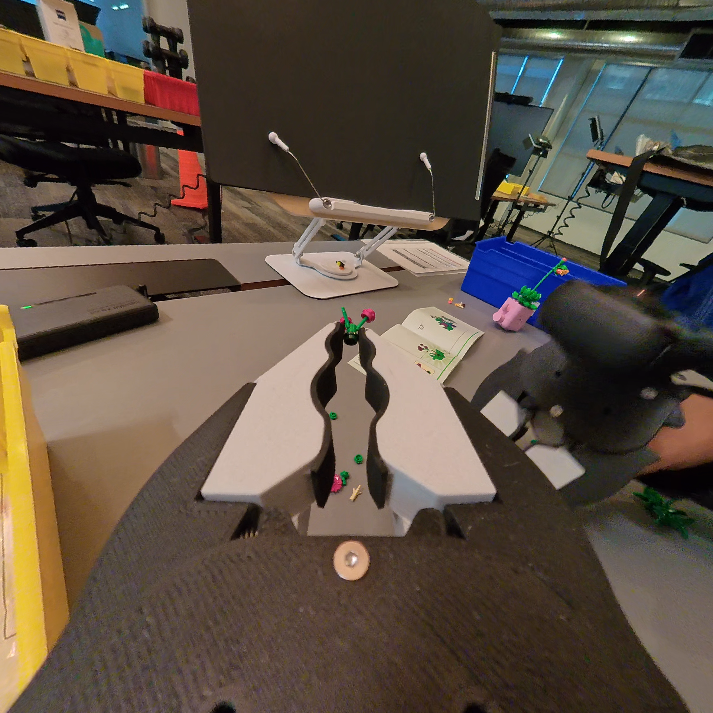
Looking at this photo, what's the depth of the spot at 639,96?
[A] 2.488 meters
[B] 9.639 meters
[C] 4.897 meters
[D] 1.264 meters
C

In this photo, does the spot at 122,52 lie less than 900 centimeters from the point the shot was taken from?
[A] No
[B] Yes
B

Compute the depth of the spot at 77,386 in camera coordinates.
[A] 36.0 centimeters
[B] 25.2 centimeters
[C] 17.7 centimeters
B

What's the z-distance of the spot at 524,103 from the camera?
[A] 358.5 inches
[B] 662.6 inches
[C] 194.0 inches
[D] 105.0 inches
C

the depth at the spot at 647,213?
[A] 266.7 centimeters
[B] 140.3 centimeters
B

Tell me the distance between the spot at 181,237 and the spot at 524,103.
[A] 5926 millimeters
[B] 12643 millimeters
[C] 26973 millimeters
A

